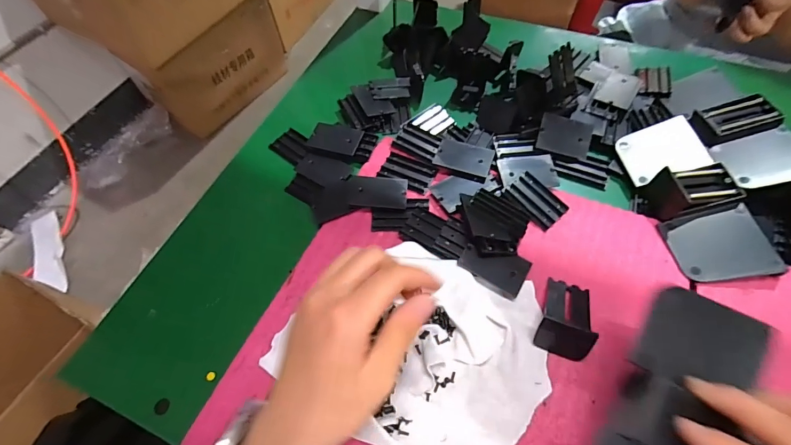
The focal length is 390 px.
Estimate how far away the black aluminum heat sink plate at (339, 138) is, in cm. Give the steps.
Endpoints: (312, 134), (358, 145)
True size ~ 5.2 cm
Size in pixels = sqrt((358 - 312)**2 + (145 - 134)**2) = 47 px
Distance from the camera = focal length * true size / size in pixels = 390 * 5.2 / 47 = 43.1 cm
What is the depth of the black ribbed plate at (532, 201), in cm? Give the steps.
Endpoints: (513, 180), (557, 220)
True size ~ 5.6 cm
Size in pixels = sqrt((557 - 513)**2 + (220 - 180)**2) = 59 px
Distance from the camera = focal length * true size / size in pixels = 390 * 5.6 / 59 = 37.0 cm
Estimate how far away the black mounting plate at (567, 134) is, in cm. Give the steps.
Endpoints: (538, 131), (590, 144)
True size ~ 5.4 cm
Size in pixels = sqrt((590 - 538)**2 + (144 - 131)**2) = 54 px
Distance from the camera = focal length * true size / size in pixels = 390 * 5.4 / 54 = 39.0 cm
